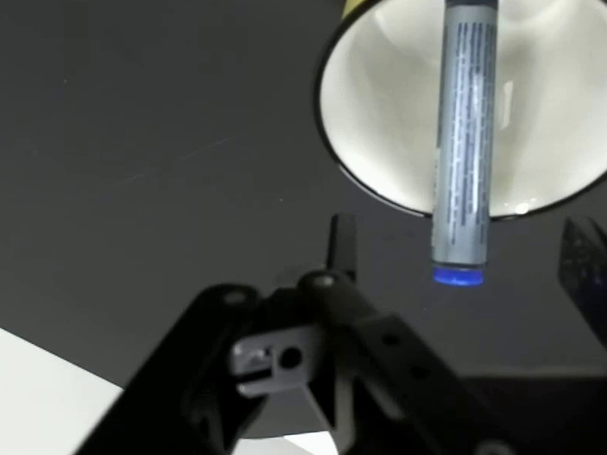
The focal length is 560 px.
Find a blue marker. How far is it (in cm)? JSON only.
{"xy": [465, 135], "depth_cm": 16.0}
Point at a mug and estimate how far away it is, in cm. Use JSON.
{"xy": [379, 147], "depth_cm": 18.3}
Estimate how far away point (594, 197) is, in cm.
30.6
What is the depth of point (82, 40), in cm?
26.4
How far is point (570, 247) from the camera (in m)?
0.159
